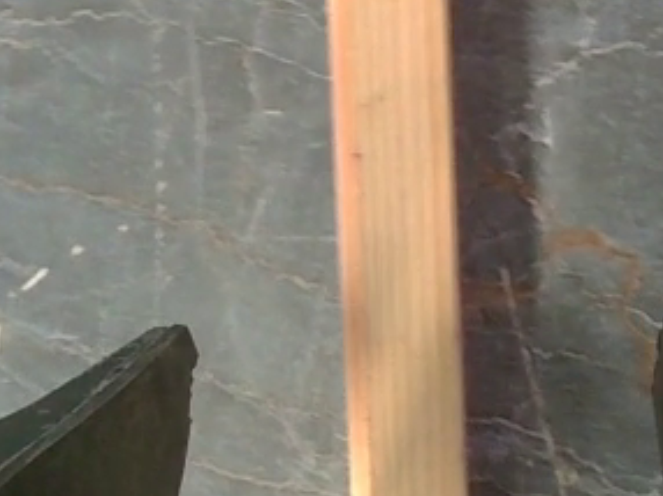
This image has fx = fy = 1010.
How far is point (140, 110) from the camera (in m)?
0.195
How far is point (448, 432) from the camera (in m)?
0.166
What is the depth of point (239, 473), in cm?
19.2
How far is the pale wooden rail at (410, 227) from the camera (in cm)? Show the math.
Physical size ~ 1.9 cm
Endpoints: (340, 231), (456, 226)
Size in the image = sqrt((456 - 340)**2 + (231 - 226)**2) = 116 px
Depth = focal length * physical size / size in the image = 1010 * 1.9 / 116 = 16.5 cm
